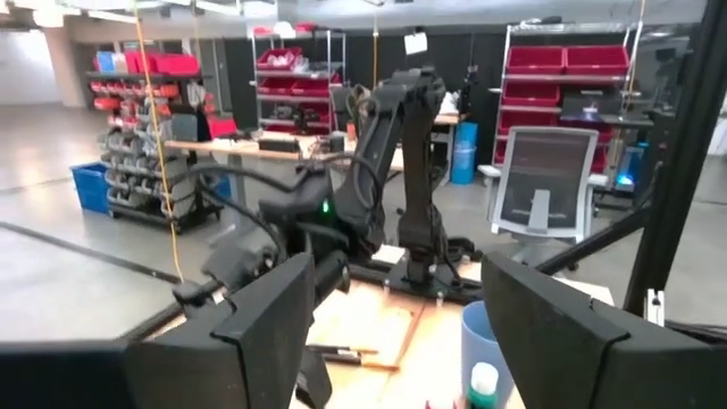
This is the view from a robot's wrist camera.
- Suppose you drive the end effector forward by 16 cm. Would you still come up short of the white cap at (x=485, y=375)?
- Yes
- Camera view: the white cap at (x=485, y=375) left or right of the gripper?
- Right
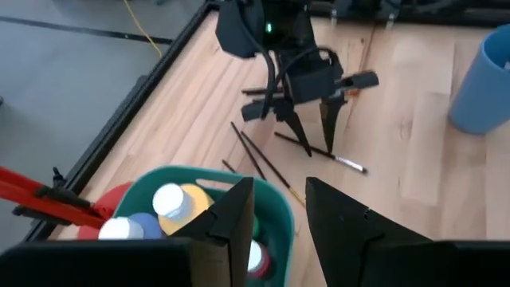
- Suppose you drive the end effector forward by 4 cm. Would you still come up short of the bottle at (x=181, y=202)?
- Yes
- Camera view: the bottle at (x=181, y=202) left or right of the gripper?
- Left
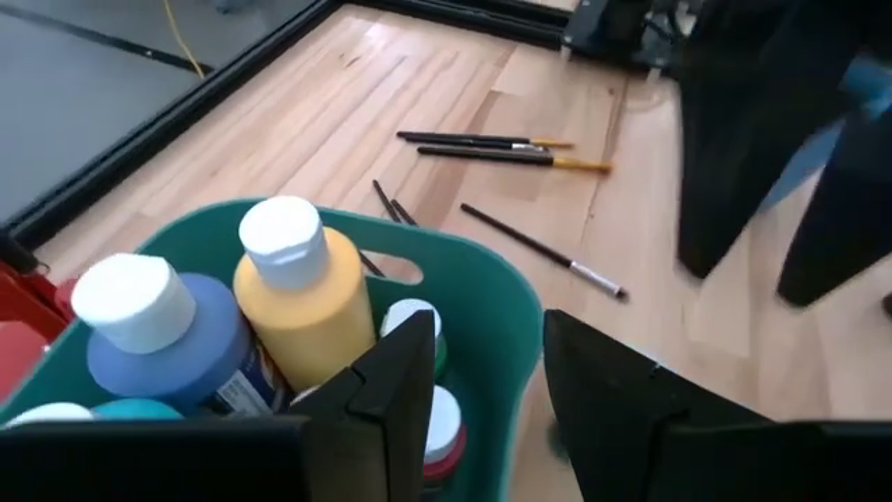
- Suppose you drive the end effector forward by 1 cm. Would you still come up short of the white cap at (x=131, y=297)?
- Yes
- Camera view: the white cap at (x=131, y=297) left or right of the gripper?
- Left
